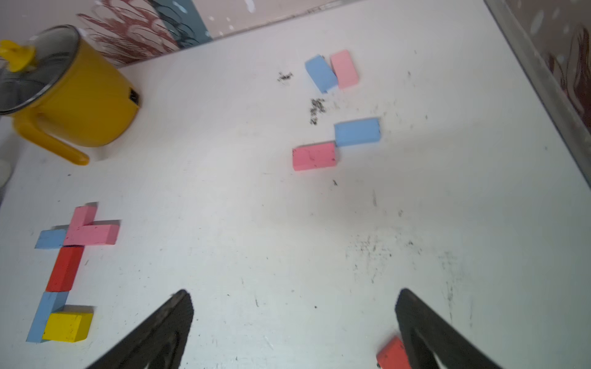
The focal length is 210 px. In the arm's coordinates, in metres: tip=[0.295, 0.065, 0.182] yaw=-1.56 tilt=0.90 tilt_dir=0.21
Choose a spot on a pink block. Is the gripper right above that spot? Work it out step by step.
Pink block: at (312, 156)
Spot straight below the gripper: (329, 287)
Error right in the picture: about -0.012 m
Error up in the picture: about 0.155 m
Picture right, in the arm's axes = (cos(yaw), sin(yaw)) = (cos(-1.56), sin(-1.56)) = (0.011, -1.000)
Picture up, in the arm's axes = (-sin(yaw), cos(yaw)) = (1.000, 0.011)
Move = error right * picture right + error up * picture up = -0.012 * (0.011, -1.000) + 0.155 * (1.000, 0.011) = (0.155, 0.014) m
Goal = tip + move = (0.295, 0.065) + (0.155, 0.014) = (0.450, 0.079) m
Distance to move = sqrt(0.155^2 + 0.014^2) = 0.156 m
Lined up (within 0.02 m)? 0.156 >= 0.02, so no
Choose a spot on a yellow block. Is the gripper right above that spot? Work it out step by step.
Yellow block: at (68, 326)
Spot straight below the gripper: (329, 287)
Error right in the picture: about -0.357 m
Error up in the picture: about -0.050 m
Picture right, in the arm's axes = (cos(yaw), sin(yaw)) = (cos(-1.56), sin(-1.56)) = (0.011, -1.000)
Picture up, in the arm's axes = (-sin(yaw), cos(yaw)) = (1.000, 0.011)
Move = error right * picture right + error up * picture up = -0.357 * (0.011, -1.000) + (-0.050) * (1.000, 0.011) = (-0.054, 0.356) m
Goal = tip + move = (0.295, 0.065) + (-0.054, 0.356) = (0.241, 0.421) m
Distance to move = sqrt((-0.054)^2 + 0.356^2) = 0.360 m
Lined up (within 0.02 m)? 0.360 >= 0.02, so no
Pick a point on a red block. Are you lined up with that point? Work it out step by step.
Red block: at (62, 277)
Spot straight below the gripper: (329, 287)
Error right in the picture: about -0.400 m
Error up in the picture: about 0.006 m
Picture right, in the arm's axes = (cos(yaw), sin(yaw)) = (cos(-1.56), sin(-1.56)) = (0.011, -1.000)
Picture up, in the arm's axes = (-sin(yaw), cos(yaw)) = (1.000, 0.011)
Move = error right * picture right + error up * picture up = -0.400 * (0.011, -1.000) + 0.006 * (1.000, 0.011) = (0.002, 0.400) m
Goal = tip + move = (0.295, 0.065) + (0.002, 0.400) = (0.297, 0.465) m
Distance to move = sqrt(0.002^2 + 0.400^2) = 0.400 m
Lined up (within 0.02 m)? 0.400 >= 0.02, so no
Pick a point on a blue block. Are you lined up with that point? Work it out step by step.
Blue block: at (323, 76)
Spot straight below the gripper: (329, 287)
Error right in the picture: about 0.009 m (measured parallel to the ground, though from here the point appears left of the landing spot)
Error up in the picture: about 0.292 m
Picture right, in the arm's axes = (cos(yaw), sin(yaw)) = (cos(-1.56), sin(-1.56)) = (0.011, -1.000)
Picture up, in the arm's axes = (-sin(yaw), cos(yaw)) = (1.000, 0.011)
Move = error right * picture right + error up * picture up = 0.009 * (0.011, -1.000) + 0.292 * (1.000, 0.011) = (0.292, -0.006) m
Goal = tip + move = (0.295, 0.065) + (0.292, -0.006) = (0.587, 0.059) m
Distance to move = sqrt(0.292^2 + (-0.006)^2) = 0.292 m
Lined up (within 0.02 m)? 0.292 >= 0.02, so no
